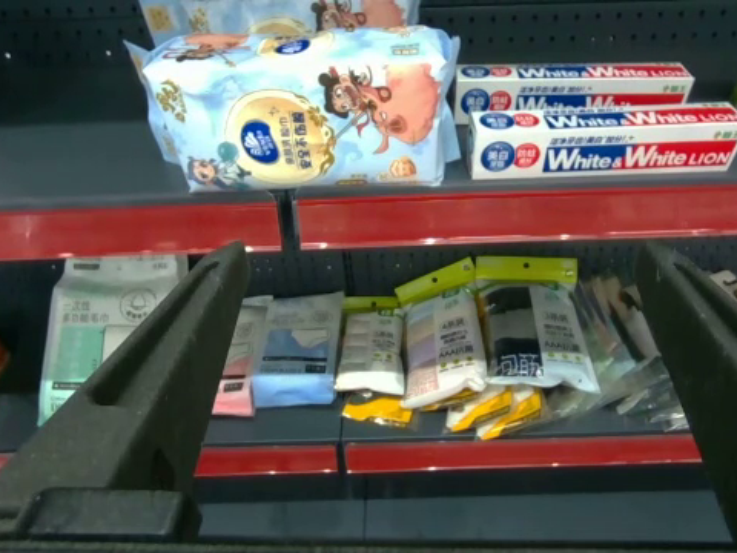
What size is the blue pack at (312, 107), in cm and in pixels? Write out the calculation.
Actual span ≈ 20.5 cm
Opposite edges: (160, 112), (447, 104)
Span in pixels = √((447 − 160)² + (112 − 104)²) = 287 px
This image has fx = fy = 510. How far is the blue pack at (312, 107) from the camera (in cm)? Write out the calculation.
Depth = focal length × actual span ÷ span in pixels = 510 × 20.5 ÷ 287 = 36.4 cm
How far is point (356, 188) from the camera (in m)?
0.403
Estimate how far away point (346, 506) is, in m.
1.019
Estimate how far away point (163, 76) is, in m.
0.346
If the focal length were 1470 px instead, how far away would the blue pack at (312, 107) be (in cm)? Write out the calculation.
Depth = focal length × actual span ÷ span in pixels = 1470 × 20.5 ÷ 287 = 105.0 cm
